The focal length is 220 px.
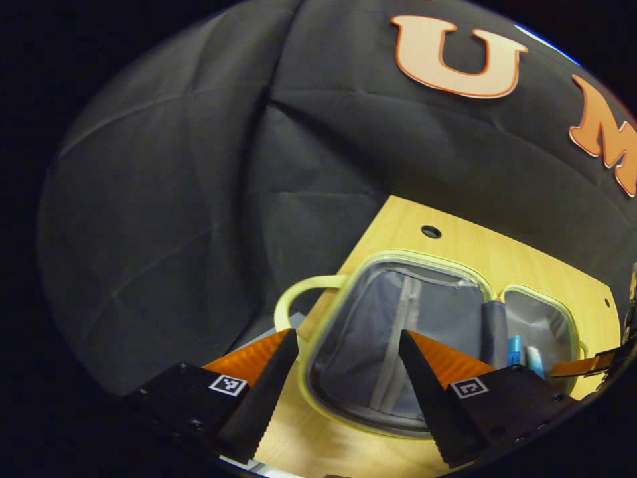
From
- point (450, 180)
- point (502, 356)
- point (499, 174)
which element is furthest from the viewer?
point (450, 180)

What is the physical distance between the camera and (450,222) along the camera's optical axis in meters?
0.52

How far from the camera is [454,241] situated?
46.9 cm

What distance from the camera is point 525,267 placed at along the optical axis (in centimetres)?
39.0

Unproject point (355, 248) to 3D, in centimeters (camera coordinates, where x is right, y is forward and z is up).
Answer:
(7.5, 41.9, -2.2)

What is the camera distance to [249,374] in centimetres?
8.1

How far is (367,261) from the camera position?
1.138ft

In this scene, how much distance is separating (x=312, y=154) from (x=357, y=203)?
0.752ft

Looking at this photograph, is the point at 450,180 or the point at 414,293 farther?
the point at 450,180

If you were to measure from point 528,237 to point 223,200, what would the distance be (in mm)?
939

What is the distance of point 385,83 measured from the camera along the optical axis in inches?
14.87

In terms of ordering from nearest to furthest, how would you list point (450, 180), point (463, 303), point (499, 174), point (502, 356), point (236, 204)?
point (502, 356), point (463, 303), point (499, 174), point (450, 180), point (236, 204)

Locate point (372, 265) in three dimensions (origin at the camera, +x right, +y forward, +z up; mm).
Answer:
(89, 343, -50)

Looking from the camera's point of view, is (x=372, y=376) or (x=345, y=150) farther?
(x=345, y=150)

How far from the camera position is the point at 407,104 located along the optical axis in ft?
1.30

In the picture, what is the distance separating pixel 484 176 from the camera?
1.340 feet

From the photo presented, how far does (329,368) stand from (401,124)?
0.60 m

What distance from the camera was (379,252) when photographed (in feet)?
1.18

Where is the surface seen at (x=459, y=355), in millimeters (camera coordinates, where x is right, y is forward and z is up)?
(77, 83, -76)

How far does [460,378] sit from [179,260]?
614 mm

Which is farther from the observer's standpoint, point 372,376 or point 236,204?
point 236,204

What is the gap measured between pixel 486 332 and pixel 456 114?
1.747 feet

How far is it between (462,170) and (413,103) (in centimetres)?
23.9
